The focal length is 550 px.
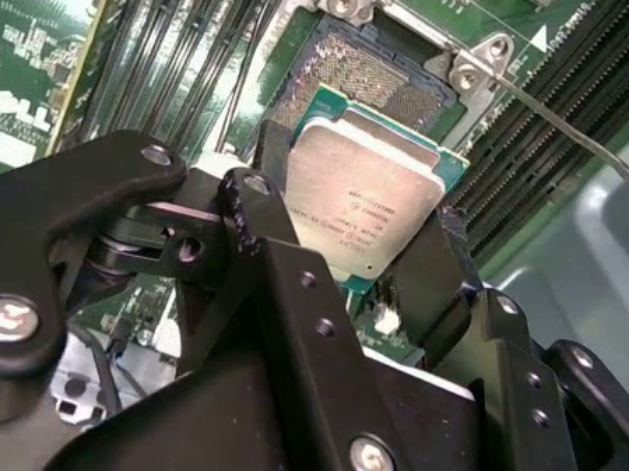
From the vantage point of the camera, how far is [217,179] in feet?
0.40

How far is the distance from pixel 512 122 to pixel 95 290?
143 mm

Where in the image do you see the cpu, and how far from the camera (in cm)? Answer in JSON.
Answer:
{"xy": [362, 193], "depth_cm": 14.5}

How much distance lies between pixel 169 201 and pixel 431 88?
0.10 metres

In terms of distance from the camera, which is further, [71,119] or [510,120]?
[510,120]

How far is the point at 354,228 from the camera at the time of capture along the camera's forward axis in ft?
0.50

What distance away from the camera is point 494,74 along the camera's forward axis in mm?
171

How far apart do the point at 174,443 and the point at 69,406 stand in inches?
10.15

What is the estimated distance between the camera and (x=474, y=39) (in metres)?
0.17

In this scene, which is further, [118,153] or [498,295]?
[498,295]

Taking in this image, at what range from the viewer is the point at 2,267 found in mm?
66

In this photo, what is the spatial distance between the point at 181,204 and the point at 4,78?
0.11 metres

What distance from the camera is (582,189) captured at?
20.6cm

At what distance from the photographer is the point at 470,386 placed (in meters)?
0.10

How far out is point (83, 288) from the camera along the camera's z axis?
100mm

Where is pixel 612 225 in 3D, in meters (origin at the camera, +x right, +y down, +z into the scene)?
(0.105, -0.003, 0.193)

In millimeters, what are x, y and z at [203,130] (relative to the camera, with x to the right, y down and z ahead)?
(-38, -36, 187)

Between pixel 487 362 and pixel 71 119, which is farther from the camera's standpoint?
pixel 71 119
